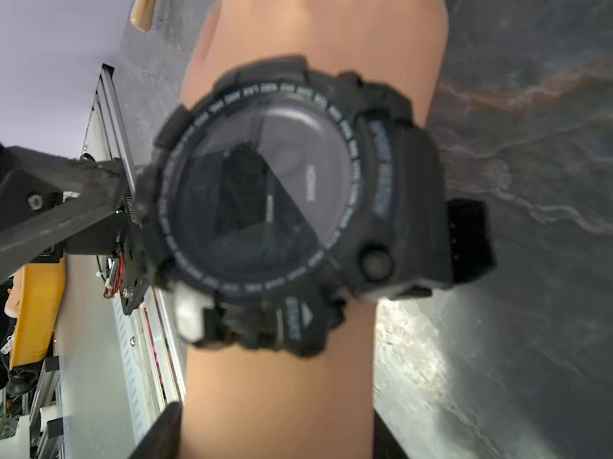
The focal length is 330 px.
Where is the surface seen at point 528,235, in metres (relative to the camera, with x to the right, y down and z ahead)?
(0.067, 0.002, 0.111)

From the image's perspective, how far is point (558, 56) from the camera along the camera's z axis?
109mm

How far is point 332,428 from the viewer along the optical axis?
72 mm

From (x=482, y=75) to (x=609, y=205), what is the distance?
0.053 meters

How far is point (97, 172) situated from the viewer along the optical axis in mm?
140

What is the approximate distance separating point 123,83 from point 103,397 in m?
0.396

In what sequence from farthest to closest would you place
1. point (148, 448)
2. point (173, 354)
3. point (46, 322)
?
point (46, 322) > point (173, 354) > point (148, 448)

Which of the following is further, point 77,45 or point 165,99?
point 77,45

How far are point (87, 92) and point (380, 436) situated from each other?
664 mm

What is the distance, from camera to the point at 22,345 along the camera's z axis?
62.6 centimetres

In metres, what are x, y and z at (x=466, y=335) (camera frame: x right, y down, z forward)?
(0.053, 0.034, 0.120)

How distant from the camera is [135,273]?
339mm

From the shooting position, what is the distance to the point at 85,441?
46.3 cm

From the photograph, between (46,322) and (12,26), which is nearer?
(12,26)

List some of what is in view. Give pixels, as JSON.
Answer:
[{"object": "chunky round case", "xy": [279, 206]}]

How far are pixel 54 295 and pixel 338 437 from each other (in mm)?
753

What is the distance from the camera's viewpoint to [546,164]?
0.109 metres

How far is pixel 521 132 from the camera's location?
0.373ft
